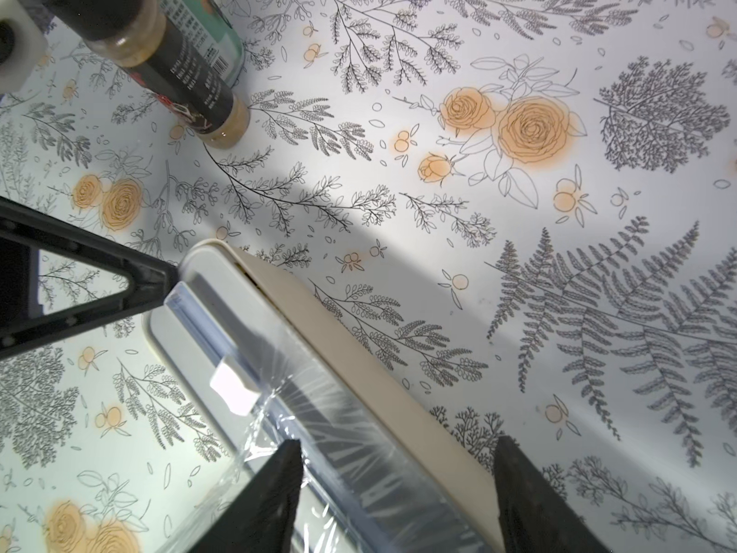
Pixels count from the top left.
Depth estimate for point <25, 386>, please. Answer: Somewhere near 24.0 cm.
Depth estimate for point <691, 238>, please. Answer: Somewhere near 13.4 cm.
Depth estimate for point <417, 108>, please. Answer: Somewhere near 19.0 cm.
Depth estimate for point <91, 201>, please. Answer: Somewhere near 25.8 cm.
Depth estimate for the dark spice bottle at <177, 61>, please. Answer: Somewhere near 17.8 cm.
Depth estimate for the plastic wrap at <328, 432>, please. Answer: Somewhere near 10.3 cm.
